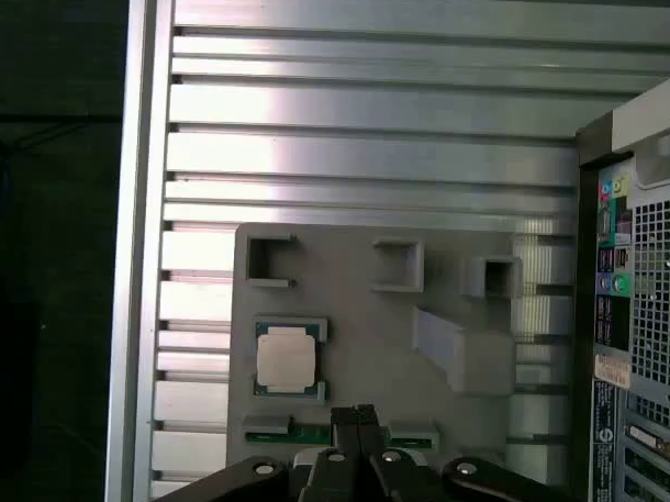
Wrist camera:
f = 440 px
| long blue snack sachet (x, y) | no long blue snack sachet in view |
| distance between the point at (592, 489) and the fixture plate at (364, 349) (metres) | 0.204 |
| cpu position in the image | (285, 358) |
